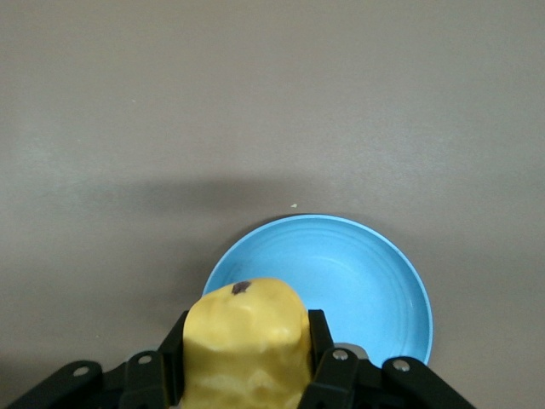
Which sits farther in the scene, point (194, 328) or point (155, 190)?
point (155, 190)

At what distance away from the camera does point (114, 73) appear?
0.973ft

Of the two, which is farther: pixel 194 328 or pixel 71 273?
pixel 71 273

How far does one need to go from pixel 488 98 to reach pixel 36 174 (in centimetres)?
41.3

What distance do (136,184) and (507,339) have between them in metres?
0.363

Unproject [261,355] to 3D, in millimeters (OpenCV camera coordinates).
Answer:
(-5, 57, 124)

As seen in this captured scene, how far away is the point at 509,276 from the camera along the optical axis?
288mm

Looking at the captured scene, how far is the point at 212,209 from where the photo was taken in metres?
0.300

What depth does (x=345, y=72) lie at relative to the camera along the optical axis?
28.4 cm

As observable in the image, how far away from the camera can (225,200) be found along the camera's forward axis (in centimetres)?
29.9

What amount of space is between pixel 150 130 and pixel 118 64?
0.066m

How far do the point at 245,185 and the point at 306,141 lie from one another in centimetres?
6.6

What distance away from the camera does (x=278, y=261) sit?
0.959ft

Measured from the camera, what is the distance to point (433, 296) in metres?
0.293

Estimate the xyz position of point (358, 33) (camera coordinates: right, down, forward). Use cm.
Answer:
(7.2, -14.8, 28.0)

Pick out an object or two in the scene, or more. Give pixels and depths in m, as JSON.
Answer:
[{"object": "bumpy yellow potato", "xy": [247, 349], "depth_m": 0.124}, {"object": "light-blue plate", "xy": [375, 281], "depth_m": 0.289}]

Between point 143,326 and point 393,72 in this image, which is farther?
point 143,326

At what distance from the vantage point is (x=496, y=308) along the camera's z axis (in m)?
0.290
